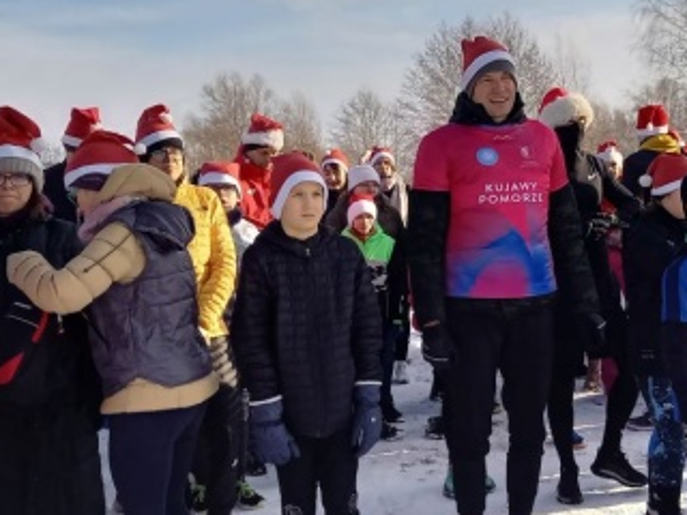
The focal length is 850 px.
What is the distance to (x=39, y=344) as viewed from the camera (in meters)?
3.64

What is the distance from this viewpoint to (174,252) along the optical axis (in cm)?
357

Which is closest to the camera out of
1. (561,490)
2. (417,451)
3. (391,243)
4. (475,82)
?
(475,82)

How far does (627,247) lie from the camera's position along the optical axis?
4.51m

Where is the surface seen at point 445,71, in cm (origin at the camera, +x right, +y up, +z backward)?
(386, 706, -3177)

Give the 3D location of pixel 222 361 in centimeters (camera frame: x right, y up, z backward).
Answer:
(-54, -47, -403)

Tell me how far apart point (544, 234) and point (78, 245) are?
6.97ft

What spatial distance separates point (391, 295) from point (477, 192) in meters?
3.54

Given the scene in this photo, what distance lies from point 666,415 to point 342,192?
4.24 metres

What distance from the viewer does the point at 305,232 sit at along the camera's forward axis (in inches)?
148

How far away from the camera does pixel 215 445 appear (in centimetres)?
461

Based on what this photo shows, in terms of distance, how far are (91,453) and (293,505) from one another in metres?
0.91

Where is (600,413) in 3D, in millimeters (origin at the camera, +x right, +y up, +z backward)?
(2196, -1343, -7106)

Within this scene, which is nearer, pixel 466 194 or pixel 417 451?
pixel 466 194

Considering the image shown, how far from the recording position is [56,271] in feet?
11.0

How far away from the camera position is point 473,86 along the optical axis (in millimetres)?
4115

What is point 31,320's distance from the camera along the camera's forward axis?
3580 mm

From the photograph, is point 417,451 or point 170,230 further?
point 417,451

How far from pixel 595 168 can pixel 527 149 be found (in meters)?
1.45

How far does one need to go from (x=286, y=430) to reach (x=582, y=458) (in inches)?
118

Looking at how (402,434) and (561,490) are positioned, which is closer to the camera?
(561,490)

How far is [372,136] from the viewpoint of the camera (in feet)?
149

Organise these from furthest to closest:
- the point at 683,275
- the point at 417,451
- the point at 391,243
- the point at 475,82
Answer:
the point at 391,243 → the point at 417,451 → the point at 475,82 → the point at 683,275
